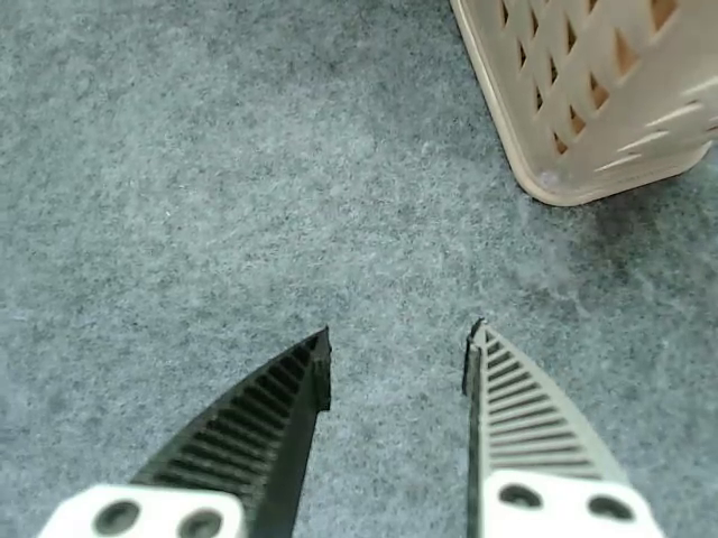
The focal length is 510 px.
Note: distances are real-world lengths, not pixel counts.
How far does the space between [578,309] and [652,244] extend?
1.35 inches

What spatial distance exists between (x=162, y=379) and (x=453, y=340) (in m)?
0.104

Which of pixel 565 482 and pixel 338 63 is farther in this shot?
pixel 338 63

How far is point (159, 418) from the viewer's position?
17.8 cm

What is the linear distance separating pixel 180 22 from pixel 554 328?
0.614ft

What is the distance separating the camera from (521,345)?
172mm

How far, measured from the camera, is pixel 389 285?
18.0 centimetres

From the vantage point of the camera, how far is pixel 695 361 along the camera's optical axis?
0.166 metres

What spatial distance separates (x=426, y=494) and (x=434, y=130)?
128 millimetres

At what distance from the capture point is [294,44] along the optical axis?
201 millimetres

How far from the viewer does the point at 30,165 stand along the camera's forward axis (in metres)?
0.201

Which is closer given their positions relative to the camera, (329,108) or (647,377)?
(647,377)

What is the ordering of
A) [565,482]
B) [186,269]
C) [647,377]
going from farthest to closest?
[186,269]
[647,377]
[565,482]

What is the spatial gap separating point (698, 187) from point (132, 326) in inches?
8.11

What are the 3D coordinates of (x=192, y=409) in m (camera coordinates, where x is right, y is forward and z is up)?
(-0.058, 0.178, -0.050)

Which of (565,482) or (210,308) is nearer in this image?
(565,482)

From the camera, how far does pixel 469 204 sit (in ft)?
0.599

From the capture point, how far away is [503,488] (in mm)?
71

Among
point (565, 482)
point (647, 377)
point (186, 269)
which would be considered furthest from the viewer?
point (186, 269)

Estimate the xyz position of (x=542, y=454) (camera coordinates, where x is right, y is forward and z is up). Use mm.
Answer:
(29, 81, -30)

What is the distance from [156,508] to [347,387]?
105 mm

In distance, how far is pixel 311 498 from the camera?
0.554ft

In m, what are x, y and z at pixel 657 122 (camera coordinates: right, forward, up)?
(0.074, 0.126, 0.036)
